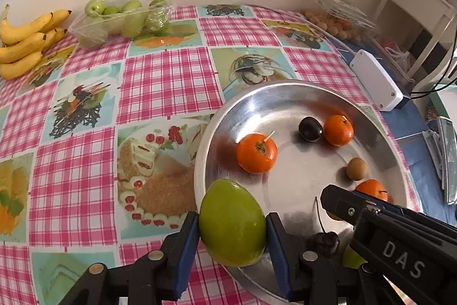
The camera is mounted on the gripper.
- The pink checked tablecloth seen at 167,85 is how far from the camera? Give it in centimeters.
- 22.3 cm
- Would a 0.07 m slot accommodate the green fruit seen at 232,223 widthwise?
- yes
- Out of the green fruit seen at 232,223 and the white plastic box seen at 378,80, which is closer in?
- the green fruit
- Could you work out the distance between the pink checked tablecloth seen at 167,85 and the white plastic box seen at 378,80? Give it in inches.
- 12.7 in
